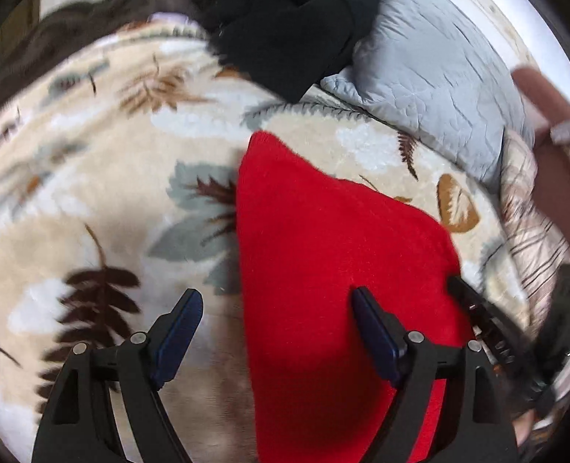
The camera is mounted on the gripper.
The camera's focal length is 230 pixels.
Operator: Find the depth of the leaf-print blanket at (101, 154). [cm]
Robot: The depth is 14.6 cm.
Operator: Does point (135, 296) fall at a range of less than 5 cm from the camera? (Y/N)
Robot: N
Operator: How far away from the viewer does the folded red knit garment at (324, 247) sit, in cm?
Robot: It's about 11.9 cm away.
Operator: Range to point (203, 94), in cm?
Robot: About 23.3 cm.
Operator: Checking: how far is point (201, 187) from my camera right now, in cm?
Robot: The depth is 16.9 cm.
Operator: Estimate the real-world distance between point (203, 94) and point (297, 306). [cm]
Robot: About 26.5 cm apart.
